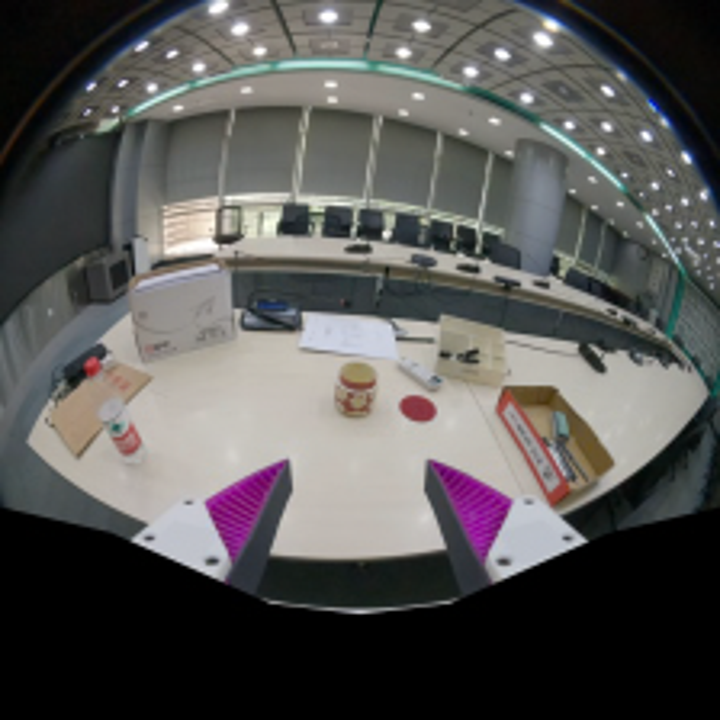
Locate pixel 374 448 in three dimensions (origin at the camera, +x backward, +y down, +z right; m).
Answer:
(-0.537, 0.178, 0.025)

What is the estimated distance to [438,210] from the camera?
16.975 feet

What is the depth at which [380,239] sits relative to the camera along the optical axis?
15.836 ft

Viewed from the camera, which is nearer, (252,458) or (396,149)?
(252,458)

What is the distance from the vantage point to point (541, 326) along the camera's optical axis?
2.547 meters

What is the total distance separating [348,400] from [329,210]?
15.406 feet

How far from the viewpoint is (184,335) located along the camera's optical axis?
2.247 feet

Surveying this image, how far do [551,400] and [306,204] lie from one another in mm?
4643

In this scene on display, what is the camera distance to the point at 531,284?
2294mm

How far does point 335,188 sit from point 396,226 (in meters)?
1.371

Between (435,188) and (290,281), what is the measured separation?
14.188 ft

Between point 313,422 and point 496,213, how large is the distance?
6.795 metres

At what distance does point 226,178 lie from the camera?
12.410ft

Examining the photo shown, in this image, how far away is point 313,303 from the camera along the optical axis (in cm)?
251.6

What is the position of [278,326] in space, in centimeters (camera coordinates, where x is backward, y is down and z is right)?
(-87.9, -10.5, -27.1)

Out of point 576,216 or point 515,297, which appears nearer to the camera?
point 515,297

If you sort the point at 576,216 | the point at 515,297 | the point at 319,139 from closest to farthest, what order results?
the point at 515,297, the point at 319,139, the point at 576,216

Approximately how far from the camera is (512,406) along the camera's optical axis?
1.990 ft

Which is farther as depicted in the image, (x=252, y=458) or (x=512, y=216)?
(x=512, y=216)

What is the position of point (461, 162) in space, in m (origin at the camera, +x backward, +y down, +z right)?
(-4.621, -4.202, 2.130)

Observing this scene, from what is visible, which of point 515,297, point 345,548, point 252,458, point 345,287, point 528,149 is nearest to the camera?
point 345,548

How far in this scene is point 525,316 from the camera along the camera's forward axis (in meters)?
2.476

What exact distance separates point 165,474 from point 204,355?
410mm
